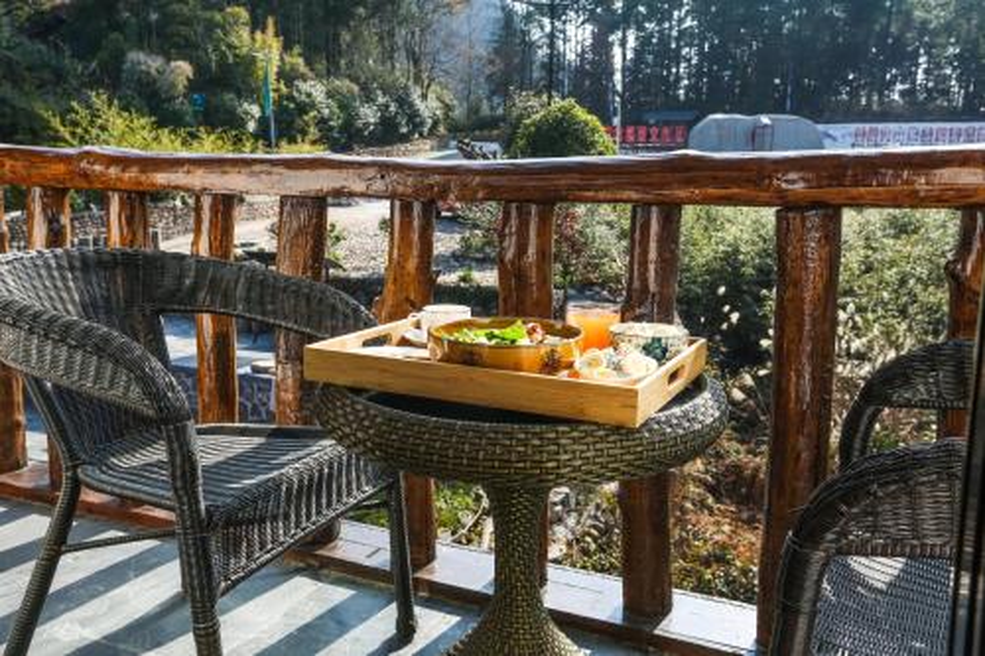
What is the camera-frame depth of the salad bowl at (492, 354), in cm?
141.4
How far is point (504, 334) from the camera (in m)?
1.497
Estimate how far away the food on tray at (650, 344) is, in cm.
151.4
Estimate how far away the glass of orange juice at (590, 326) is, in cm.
168.7
